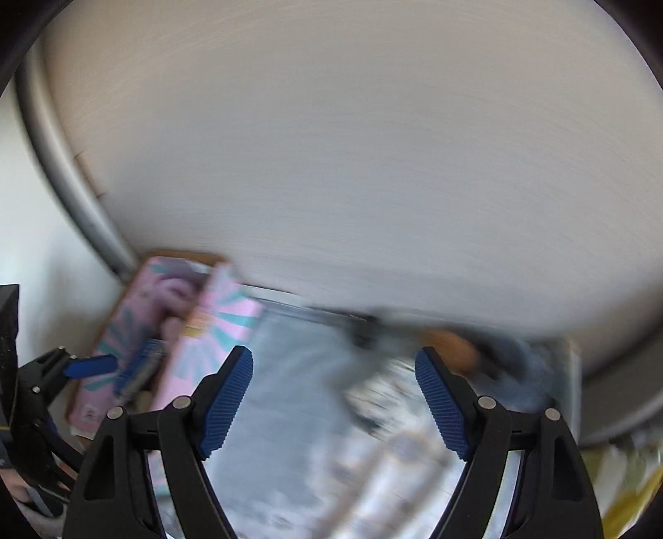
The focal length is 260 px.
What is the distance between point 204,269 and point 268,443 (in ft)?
0.752

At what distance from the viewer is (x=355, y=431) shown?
0.749 feet

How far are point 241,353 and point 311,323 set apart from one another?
9.02 inches

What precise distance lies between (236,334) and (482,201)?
30.3cm

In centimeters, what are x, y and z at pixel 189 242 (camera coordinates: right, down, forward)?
(-18.7, -5.1, 30.0)

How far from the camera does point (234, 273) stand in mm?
317

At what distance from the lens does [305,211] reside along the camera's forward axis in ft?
0.716

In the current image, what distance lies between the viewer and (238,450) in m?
0.222

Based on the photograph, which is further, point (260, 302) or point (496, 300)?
point (260, 302)

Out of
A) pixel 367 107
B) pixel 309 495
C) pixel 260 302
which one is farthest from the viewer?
pixel 260 302

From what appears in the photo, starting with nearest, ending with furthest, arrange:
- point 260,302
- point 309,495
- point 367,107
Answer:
point 367,107, point 309,495, point 260,302

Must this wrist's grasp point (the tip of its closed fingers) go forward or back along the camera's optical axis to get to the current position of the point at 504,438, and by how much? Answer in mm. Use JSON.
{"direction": "back", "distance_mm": 80}

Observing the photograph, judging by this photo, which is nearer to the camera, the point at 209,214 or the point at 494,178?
the point at 494,178

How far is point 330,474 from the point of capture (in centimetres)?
20.1

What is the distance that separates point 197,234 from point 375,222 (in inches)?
8.64

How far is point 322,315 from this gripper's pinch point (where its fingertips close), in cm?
19.3

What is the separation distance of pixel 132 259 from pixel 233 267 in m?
0.245

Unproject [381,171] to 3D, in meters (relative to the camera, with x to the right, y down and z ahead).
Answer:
(0.036, -0.077, 0.165)

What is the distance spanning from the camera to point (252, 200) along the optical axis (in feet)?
0.736

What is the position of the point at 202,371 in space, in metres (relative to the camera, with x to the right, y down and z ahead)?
(-0.154, 0.109, 0.266)

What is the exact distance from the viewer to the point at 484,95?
9.5cm

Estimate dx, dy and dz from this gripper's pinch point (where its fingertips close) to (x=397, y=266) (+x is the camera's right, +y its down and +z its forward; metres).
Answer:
(0.062, -0.050, 0.105)

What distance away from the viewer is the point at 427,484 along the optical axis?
7.04 inches

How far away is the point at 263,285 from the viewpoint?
0.330m

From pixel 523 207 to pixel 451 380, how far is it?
0.142 m

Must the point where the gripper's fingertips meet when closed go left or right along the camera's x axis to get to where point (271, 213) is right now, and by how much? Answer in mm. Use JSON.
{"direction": "left", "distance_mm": 57}

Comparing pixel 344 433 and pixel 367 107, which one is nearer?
pixel 367 107
